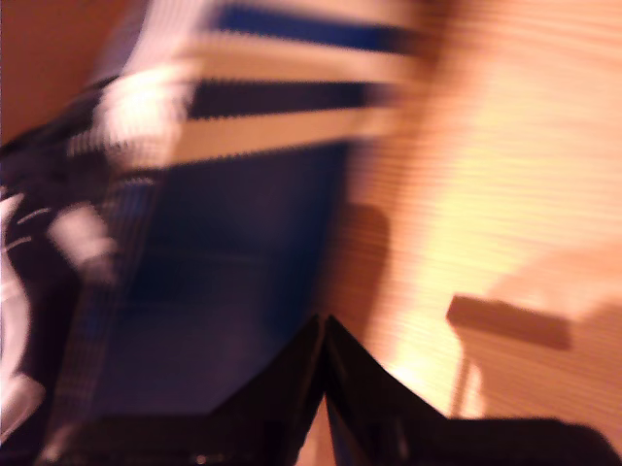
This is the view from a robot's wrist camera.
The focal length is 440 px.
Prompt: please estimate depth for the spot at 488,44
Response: 0.191 m.

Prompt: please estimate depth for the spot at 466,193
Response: 0.185 m.

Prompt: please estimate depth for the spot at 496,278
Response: 0.173 m.

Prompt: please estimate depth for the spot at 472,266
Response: 0.178 m.

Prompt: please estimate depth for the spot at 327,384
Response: 0.115 m.

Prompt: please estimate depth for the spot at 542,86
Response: 0.176 m.

